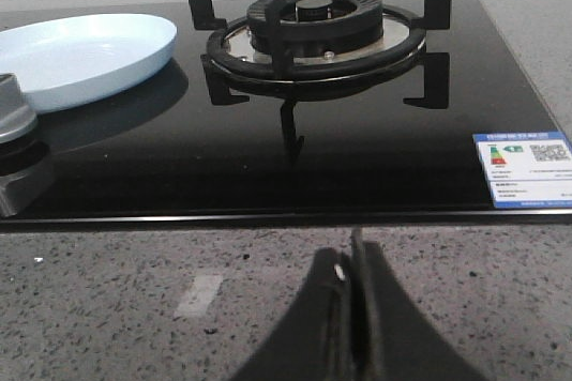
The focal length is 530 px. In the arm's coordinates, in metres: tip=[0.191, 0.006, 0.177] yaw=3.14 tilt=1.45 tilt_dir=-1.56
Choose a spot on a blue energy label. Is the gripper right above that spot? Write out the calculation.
Blue energy label: pixel (535, 168)
Spot straight below the gripper: below the image
Error right in the image ~ 0.085 m
Error up in the image ~ 0.131 m
Image right, in the arm's axes = (cos(yaw), sin(yaw)) = (cos(3.14), sin(3.14)) = (-1.000, 0.002)
Image up, in the arm's axes = (-sin(yaw), cos(yaw)) = (-0.002, -1.000)
Move = error right * image right + error up * image up = 0.085 * (-1.000, 0.002) + 0.131 * (-0.002, -1.000) = (-0.085, -0.131) m
Goal = tip + move = (0.191, 0.006) + (-0.085, -0.131) = (0.106, -0.125) m
Length of the move = sqrt((-0.085)**2 + (-0.131)**2) = 0.156 m
Lined up (within 0.02 m)? 0.156 >= 0.02, so no
